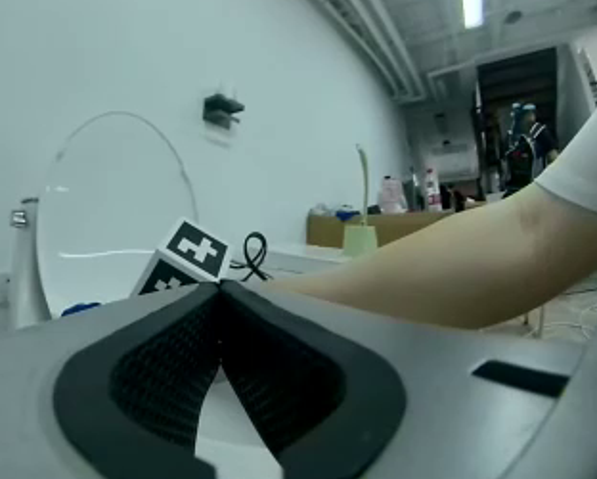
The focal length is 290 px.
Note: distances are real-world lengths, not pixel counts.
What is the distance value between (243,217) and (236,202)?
0.086 meters

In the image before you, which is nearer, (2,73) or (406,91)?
(2,73)

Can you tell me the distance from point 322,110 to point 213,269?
78.89 inches

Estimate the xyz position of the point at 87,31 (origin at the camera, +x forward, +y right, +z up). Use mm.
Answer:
(569, -638, 622)

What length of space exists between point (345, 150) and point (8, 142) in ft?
7.431

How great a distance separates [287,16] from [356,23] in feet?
4.426

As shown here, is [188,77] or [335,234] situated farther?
[335,234]

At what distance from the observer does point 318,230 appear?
179.8 centimetres

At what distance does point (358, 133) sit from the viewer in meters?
2.664

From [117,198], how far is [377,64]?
3.626 m

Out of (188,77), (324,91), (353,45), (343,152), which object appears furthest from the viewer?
(353,45)

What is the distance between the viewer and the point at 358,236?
107.1 cm

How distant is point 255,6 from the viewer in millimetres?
1294

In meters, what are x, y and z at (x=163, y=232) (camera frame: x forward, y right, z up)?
(0.582, -0.282, 0.003)

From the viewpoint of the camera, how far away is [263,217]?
1.447 metres

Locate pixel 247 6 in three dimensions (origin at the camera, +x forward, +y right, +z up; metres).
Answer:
(1.235, -0.206, 1.258)

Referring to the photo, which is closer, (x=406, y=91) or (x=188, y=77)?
(x=188, y=77)

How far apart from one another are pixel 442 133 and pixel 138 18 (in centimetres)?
478.2

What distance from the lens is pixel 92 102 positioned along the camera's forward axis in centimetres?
64.8

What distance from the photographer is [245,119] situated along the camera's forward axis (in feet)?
4.204

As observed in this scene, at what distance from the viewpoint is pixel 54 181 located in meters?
0.382

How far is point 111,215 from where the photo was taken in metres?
0.483

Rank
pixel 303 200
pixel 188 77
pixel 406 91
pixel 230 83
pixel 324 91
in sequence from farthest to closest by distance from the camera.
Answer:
pixel 406 91 → pixel 324 91 → pixel 303 200 → pixel 230 83 → pixel 188 77
